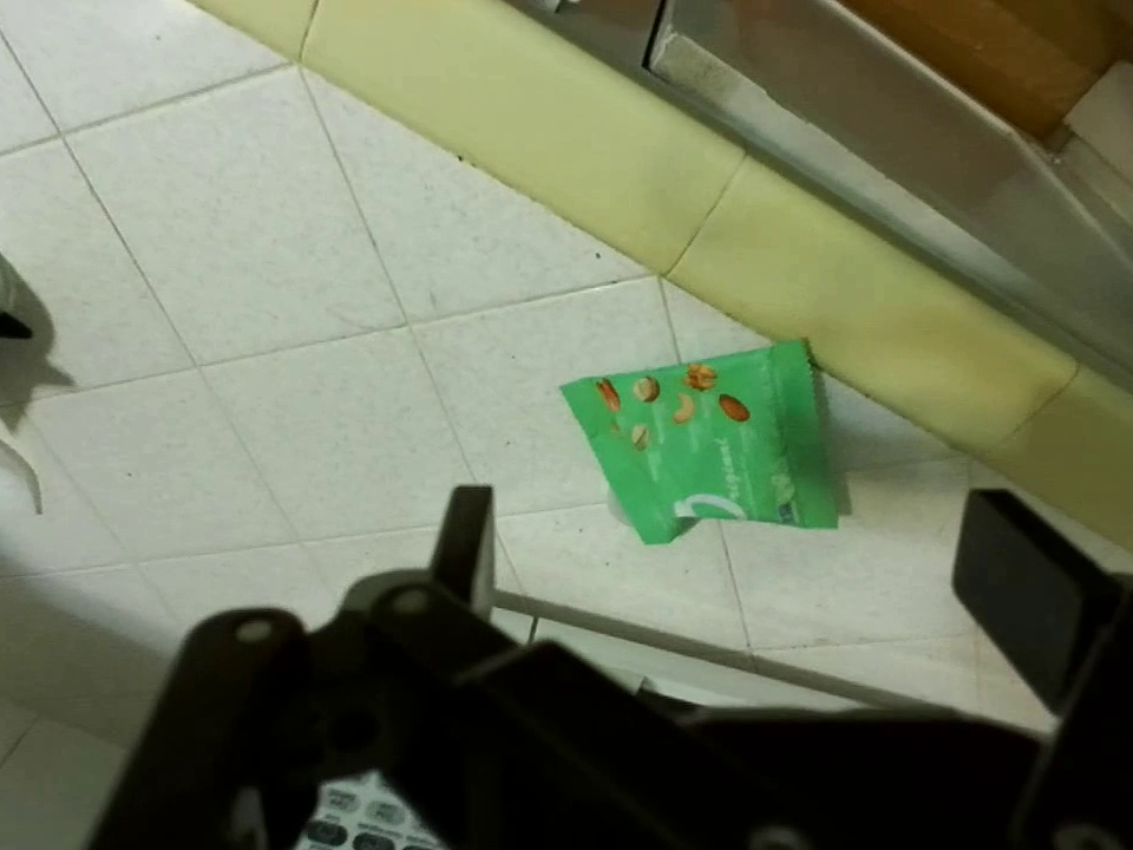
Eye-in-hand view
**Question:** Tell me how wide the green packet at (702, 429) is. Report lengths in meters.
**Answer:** roughly 0.067 m

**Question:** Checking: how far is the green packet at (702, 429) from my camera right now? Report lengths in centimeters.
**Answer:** roughly 35.8 cm

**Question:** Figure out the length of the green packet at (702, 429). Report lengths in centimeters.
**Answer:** roughly 9.6 cm

